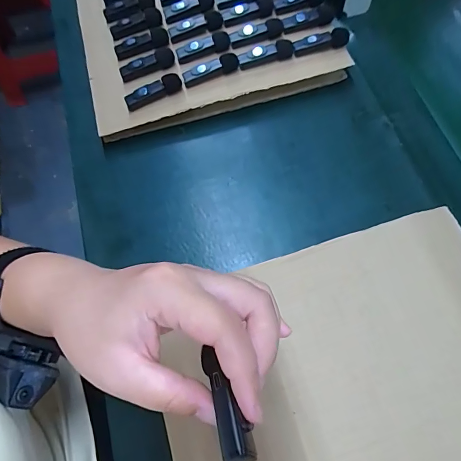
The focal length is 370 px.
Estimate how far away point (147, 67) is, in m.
0.420
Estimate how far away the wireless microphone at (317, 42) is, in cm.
42.1
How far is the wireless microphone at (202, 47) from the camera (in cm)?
43.3
